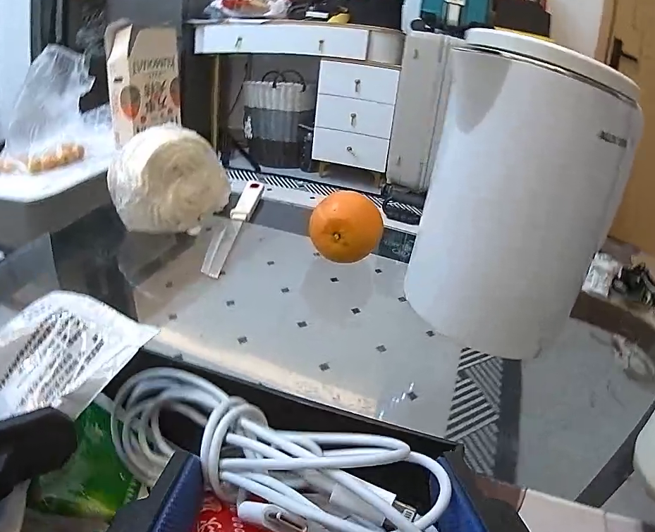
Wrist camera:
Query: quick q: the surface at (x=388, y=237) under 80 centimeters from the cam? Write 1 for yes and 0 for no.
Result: 1
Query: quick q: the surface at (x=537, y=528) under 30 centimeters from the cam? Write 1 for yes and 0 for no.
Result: 1
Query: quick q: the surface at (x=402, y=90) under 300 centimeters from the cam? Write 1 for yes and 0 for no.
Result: 1
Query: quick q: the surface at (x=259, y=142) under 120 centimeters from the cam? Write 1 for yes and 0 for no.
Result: 0
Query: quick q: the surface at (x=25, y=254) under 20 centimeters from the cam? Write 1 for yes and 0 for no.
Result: 0
